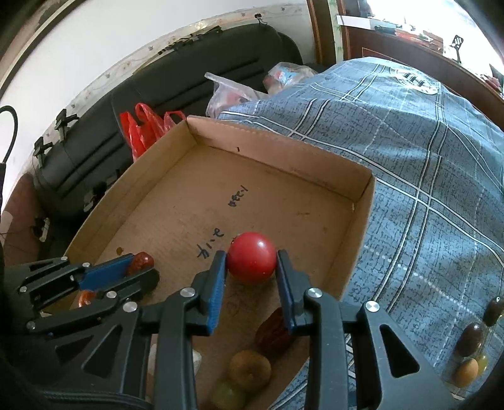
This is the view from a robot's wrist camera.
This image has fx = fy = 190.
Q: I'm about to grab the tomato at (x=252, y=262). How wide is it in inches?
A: 1.1
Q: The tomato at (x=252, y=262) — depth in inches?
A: 4.2
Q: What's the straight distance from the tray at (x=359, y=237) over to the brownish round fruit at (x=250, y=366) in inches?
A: 3.8
